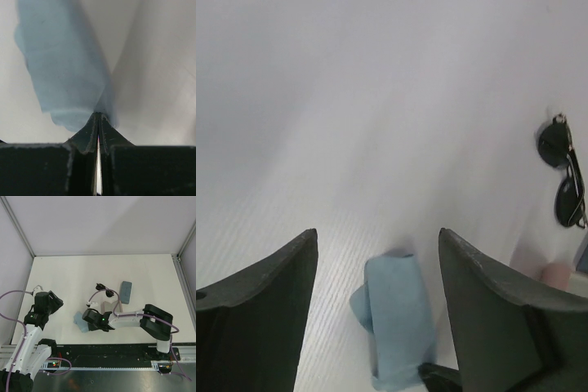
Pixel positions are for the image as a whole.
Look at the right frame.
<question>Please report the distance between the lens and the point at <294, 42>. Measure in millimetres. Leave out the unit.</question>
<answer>247</answer>
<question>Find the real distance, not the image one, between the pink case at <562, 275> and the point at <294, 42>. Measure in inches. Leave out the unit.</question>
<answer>13.7</answer>
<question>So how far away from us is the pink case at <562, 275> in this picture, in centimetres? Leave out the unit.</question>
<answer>34.3</answer>
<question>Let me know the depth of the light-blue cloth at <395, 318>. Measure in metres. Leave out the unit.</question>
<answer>0.306</answer>
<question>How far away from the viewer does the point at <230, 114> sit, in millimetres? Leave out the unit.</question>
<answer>229</answer>
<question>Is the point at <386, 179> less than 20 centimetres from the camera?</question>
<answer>no</answer>
